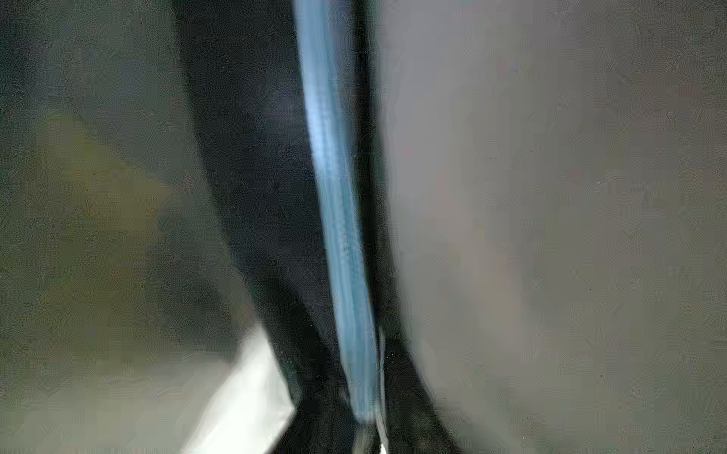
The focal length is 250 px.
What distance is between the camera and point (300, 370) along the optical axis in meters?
0.097

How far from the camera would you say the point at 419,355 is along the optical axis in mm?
86

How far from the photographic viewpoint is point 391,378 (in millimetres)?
80

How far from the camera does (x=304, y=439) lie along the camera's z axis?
6.3 cm

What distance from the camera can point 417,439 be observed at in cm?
6.3
